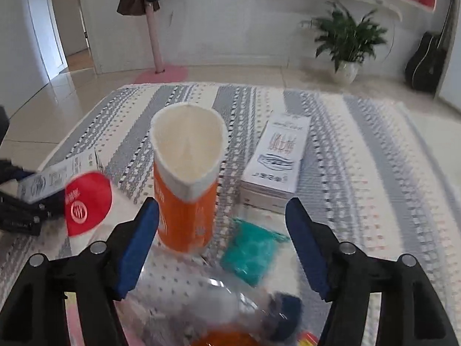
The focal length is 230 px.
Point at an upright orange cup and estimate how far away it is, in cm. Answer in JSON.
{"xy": [187, 188], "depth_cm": 11.4}
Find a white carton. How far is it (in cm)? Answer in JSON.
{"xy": [279, 161], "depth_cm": 23.5}
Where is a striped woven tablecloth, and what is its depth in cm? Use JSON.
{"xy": [354, 165], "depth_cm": 27.1}
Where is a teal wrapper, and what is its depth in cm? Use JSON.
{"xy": [252, 252], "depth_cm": 17.7}
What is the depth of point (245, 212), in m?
0.23
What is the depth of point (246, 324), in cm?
14.2
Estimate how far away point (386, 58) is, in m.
1.33
